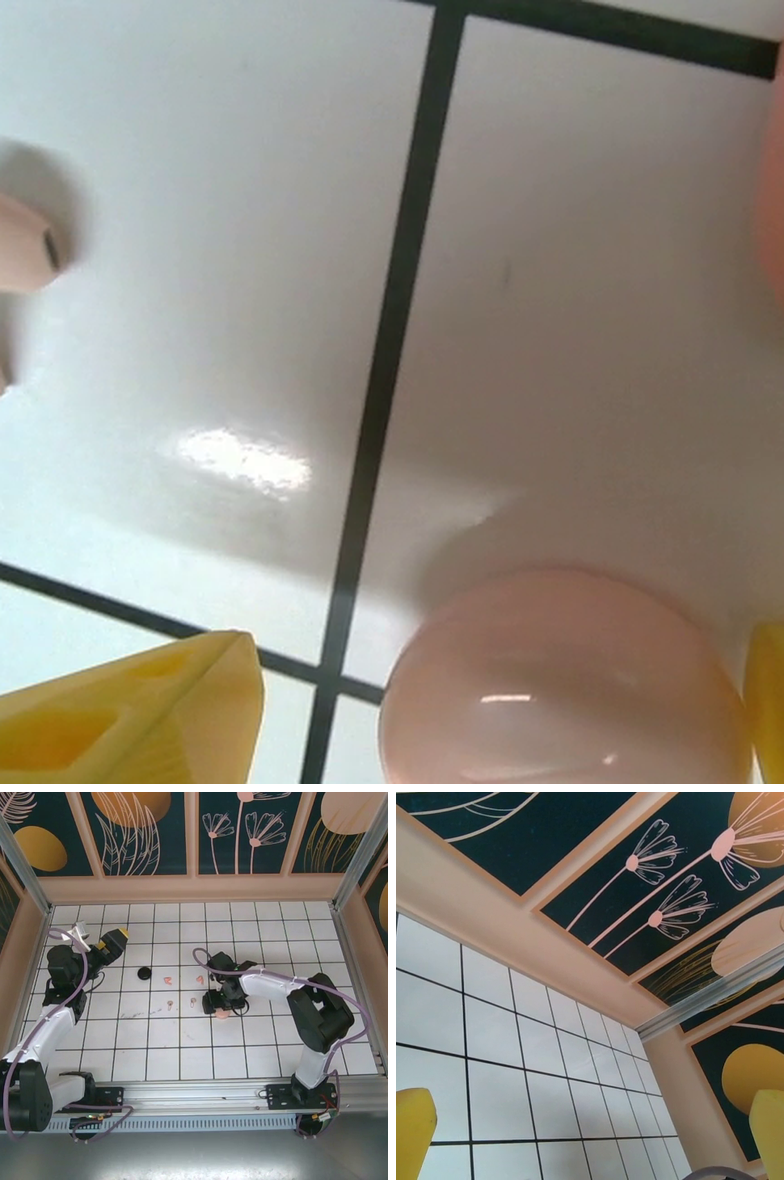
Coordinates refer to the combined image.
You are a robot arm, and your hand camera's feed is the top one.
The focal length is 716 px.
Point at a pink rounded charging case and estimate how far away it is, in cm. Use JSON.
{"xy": [567, 710], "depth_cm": 8.9}
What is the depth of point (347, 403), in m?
0.099
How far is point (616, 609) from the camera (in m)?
0.094
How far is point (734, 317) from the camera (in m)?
0.086
